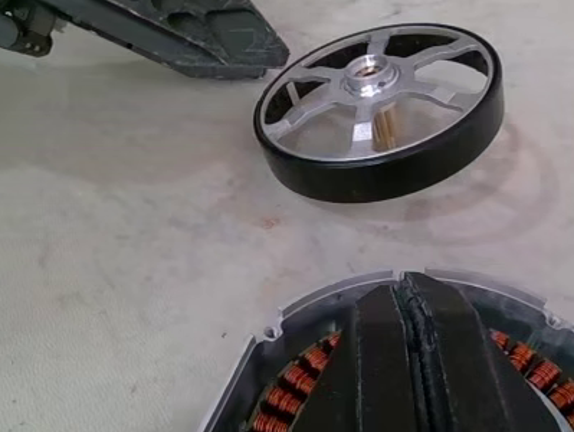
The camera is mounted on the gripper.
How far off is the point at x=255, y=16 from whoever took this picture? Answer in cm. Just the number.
19.2
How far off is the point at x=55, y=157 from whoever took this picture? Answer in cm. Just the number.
22.0
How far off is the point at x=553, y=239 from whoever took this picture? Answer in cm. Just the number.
17.4
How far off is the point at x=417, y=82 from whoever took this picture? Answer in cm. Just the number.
18.0
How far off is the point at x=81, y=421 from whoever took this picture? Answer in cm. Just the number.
14.2
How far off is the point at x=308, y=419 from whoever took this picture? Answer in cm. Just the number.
6.6
